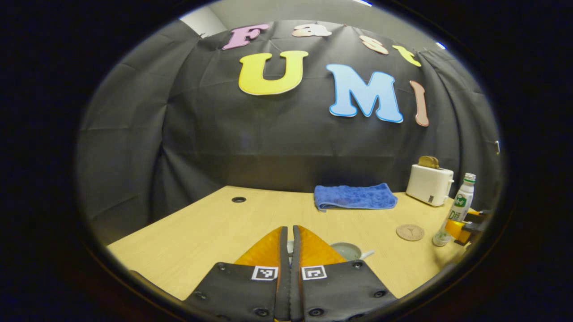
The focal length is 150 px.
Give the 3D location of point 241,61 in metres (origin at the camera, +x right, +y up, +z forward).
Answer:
(-0.249, 0.635, 0.559)

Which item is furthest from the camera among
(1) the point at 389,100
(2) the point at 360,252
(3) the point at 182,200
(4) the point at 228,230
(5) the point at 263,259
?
(3) the point at 182,200

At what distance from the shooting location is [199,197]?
27.05 inches

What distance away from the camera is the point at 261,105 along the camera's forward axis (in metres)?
0.586

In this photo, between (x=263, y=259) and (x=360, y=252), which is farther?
(x=360, y=252)

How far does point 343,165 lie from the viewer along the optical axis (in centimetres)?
58.7

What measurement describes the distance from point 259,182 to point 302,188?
20.5cm

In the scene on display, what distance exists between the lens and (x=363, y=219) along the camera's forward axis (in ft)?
1.186

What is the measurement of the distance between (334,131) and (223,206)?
21.74 inches

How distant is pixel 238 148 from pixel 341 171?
1.586 ft

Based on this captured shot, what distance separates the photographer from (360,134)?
0.551 metres

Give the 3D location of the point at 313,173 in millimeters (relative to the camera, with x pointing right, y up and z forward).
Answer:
(118, -53, 613)

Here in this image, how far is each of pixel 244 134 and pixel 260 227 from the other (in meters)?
0.456

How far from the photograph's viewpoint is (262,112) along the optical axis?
0.592 m

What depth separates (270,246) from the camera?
3.87 inches

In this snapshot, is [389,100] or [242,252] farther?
[389,100]

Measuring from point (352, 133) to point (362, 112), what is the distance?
12.6 centimetres

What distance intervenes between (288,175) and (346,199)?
0.279 m

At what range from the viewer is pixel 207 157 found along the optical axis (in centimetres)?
64.2

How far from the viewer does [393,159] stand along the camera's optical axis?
54.1cm

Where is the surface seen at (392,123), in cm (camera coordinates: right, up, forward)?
(49.9, 21.2, 51.0)

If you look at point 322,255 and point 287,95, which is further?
point 287,95

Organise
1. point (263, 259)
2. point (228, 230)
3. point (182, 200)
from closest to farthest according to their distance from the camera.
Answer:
point (263, 259) → point (228, 230) → point (182, 200)
